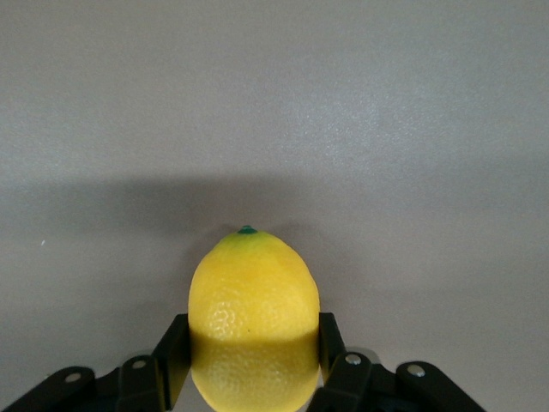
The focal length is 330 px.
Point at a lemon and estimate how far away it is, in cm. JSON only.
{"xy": [254, 304], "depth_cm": 13.4}
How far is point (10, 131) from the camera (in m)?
0.17
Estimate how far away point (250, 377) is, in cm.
12.9
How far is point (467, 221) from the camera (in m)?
0.18
